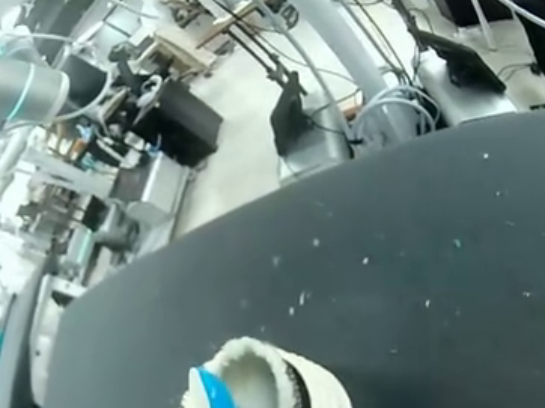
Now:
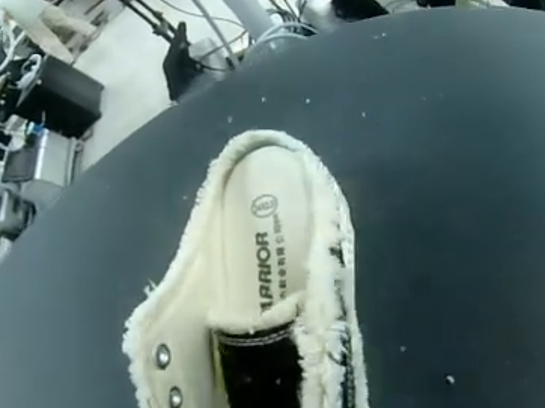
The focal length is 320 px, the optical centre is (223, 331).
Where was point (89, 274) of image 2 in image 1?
[127, 375]
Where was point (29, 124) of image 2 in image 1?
[145, 143]
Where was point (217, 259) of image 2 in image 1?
out of view
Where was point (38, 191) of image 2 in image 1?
[143, 213]
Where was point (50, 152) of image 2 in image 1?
[161, 177]
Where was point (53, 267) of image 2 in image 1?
[105, 344]
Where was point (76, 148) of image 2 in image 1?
[188, 177]
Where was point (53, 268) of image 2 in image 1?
[104, 346]
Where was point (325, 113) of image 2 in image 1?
[389, 291]
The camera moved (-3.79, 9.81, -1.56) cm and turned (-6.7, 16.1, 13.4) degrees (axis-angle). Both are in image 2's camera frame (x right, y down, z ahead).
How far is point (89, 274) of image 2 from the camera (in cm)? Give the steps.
Same point in image 1: (127, 375)
Lens distortion: too large to triangulate
Depth by eye: about 29.4 cm
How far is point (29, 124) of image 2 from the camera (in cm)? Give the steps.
Same point in image 1: (145, 143)
Lens distortion: too large to triangulate
Depth by eye: about 148.2 cm
